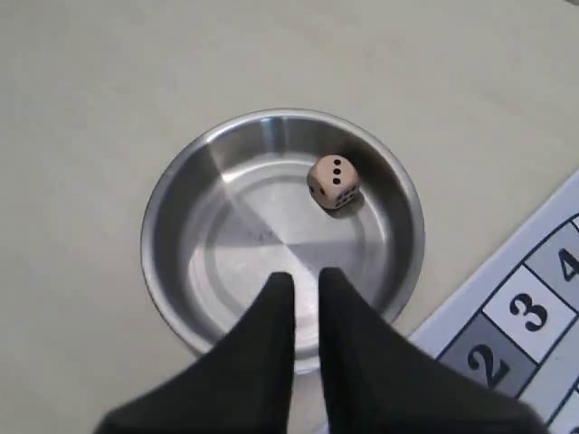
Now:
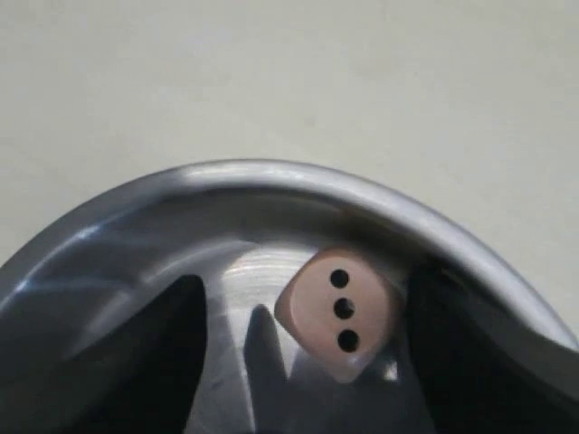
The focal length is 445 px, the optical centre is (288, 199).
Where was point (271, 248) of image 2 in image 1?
[306, 158]
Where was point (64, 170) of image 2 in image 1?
[210, 115]
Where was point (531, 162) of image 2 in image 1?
[421, 147]
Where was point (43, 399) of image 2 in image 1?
on the gripper
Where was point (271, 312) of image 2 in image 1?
[300, 185]
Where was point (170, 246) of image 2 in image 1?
[265, 146]
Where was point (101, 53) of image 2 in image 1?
[237, 69]
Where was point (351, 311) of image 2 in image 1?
[339, 172]
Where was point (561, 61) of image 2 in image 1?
[441, 112]
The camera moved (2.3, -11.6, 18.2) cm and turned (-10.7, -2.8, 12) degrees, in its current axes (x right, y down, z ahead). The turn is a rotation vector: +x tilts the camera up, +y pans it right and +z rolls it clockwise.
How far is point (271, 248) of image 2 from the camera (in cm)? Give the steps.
Match in image 1: (306, 158)
Lens distortion: small
Corrected for the turn = (306, 158) rotated by (10.7, 2.8, -12) degrees = (311, 67)
Parallax in y = 67 − 248 = -181 px
Pixels from centre = 67 − 199 = -132 px
Depth = (focal length × move down − pixels from centre × move ahead) / parallax = (445 × (-11.6) − (-132) × 18.2) / (-181) = (-5162 − (-2402.4)) / (-181) = -2759.6 / (-181) = 15.2 cm
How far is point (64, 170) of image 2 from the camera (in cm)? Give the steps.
Match in image 1: (210, 115)
Lens distortion: small
Corrected for the turn = (210, 115) rotated by (10.7, 2.8, -12) degrees = (203, 44)
Parallax in x = 203 − 64 = 139 px
Pixels from centre = 203 − 288 = -85 px
Depth = (focal length × move right − pixels from centre × move ahead) / parallax = (445 × 2.3 − (-85) × 18.2) / 139 = (1023.5 − (-1547)) / 139 = 2570.5 / 139 = 18.5 cm
